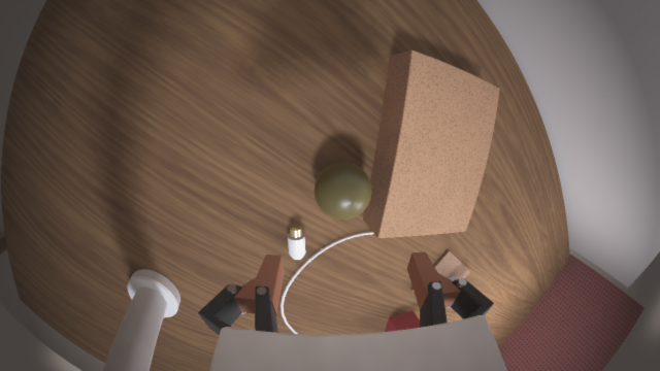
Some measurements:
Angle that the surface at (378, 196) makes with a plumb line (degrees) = 0
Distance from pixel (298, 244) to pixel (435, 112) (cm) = 22.4
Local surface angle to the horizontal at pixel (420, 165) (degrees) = 0
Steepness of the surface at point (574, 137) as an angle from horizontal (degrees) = 90
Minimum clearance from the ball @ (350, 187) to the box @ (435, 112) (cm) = 1.5
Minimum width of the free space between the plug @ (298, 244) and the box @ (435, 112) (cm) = 8.2
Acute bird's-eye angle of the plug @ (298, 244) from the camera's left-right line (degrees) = 89
